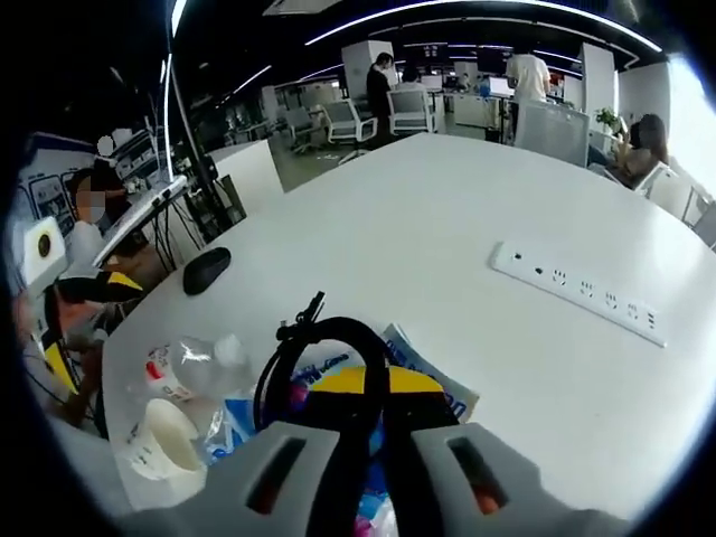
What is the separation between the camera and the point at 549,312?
0.603 feet

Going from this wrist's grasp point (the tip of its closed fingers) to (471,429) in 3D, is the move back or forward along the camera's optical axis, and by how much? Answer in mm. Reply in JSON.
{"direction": "back", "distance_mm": 77}

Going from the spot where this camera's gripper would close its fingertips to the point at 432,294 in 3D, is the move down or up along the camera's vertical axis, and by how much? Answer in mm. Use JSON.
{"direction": "up", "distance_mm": 21}

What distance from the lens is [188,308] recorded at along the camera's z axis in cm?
26.7

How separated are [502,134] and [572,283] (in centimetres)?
382.8

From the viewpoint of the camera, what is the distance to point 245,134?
13.970 feet

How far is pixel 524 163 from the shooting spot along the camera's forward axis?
48.2cm

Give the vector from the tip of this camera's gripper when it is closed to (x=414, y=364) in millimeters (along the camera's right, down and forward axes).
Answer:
(21, 21, 32)

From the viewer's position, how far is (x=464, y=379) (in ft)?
0.525

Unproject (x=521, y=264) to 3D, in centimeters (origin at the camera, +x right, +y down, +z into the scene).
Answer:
(18.0, 0.4, 23.8)

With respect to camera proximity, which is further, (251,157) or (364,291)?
(251,157)

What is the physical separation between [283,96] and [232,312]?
5952mm

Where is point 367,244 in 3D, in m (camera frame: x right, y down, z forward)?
(-0.003, -0.022, 0.311)

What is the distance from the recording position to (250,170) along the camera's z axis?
155.8cm

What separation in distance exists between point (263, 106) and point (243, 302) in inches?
229.56

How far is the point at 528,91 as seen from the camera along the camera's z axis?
4.426 feet

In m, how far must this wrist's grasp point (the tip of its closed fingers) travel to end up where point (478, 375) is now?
0.091

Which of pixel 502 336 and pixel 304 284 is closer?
pixel 502 336

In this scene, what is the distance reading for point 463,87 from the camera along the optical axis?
3631 millimetres

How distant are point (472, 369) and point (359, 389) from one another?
0.129 meters

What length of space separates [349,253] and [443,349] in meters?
0.170

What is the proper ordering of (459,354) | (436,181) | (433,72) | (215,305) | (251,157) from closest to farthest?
(459,354)
(215,305)
(436,181)
(251,157)
(433,72)

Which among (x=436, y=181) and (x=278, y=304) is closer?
(x=278, y=304)

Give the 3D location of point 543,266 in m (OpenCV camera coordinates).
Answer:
(0.209, 0.007, 0.229)

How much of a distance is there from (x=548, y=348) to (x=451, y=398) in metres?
0.113

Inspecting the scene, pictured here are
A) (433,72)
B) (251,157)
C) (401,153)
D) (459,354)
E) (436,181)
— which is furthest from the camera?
(433,72)

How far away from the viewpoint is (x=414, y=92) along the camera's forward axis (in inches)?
82.08
